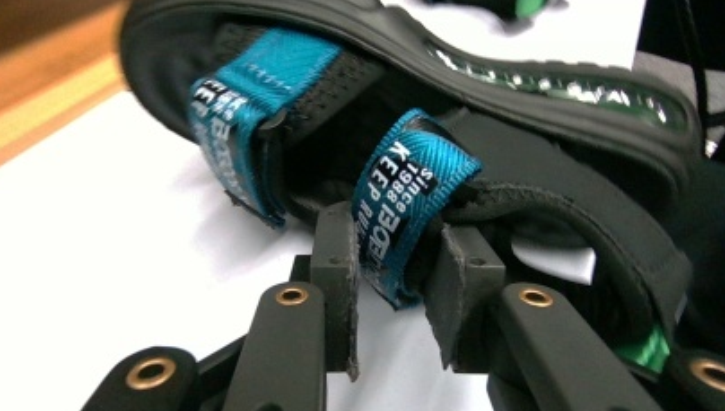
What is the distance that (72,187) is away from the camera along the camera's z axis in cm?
17.1

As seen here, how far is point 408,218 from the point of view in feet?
0.294

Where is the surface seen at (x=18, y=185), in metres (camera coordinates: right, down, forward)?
(-0.153, -0.009, 0.169)

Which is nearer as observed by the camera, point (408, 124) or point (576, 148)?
point (408, 124)

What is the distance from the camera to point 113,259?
0.501ft

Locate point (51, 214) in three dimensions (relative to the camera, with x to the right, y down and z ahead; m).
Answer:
(-0.133, 0.004, 0.162)

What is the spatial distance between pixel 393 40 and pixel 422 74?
0.014 meters

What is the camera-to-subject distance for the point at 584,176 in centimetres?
11.5

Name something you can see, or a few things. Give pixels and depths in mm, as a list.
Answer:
- black sandal (514, 108): 120 mm

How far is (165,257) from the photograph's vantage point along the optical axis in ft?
0.509

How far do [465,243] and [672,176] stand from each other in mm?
85

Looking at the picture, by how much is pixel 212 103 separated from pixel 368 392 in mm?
106

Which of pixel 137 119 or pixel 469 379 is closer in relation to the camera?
pixel 469 379

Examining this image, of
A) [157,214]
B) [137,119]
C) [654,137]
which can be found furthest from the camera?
[137,119]

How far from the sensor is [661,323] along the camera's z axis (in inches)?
3.68

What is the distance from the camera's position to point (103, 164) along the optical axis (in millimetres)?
181

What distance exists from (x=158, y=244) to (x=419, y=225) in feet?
0.393

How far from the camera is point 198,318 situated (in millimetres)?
142
